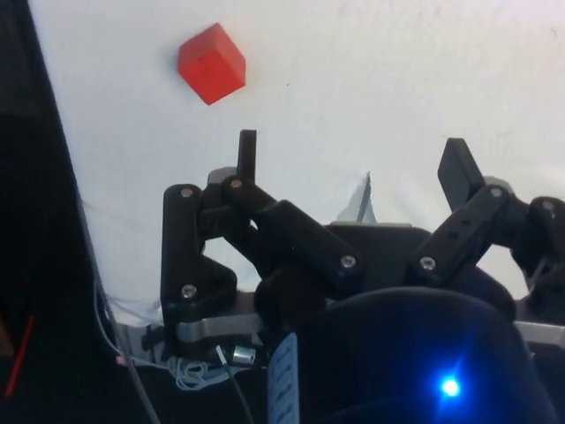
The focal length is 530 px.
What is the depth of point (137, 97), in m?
0.605
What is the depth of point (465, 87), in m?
0.612
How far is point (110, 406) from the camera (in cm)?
101.0
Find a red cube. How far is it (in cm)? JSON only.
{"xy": [210, 65], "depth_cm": 52.2}
